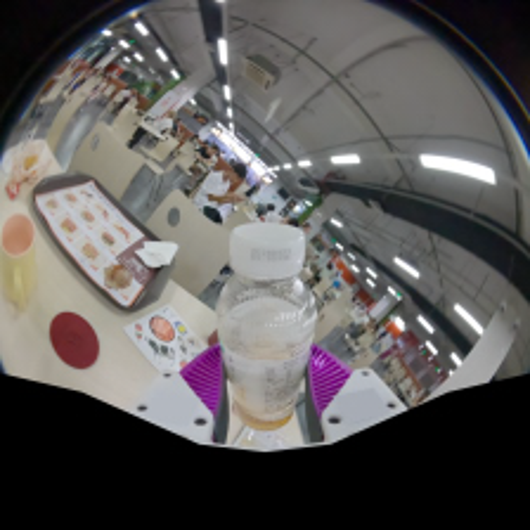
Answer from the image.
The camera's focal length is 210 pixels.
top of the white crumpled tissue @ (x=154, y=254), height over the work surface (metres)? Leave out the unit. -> 0.040
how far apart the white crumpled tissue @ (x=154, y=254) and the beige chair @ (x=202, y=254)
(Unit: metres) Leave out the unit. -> 0.322
